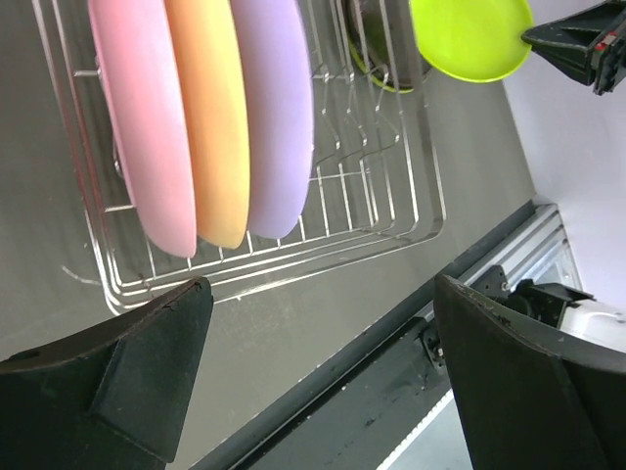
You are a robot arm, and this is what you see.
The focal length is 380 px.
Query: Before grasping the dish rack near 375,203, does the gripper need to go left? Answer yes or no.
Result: no
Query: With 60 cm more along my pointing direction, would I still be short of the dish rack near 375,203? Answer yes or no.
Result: no
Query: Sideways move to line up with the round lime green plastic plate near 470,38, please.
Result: 16.7 cm to the right
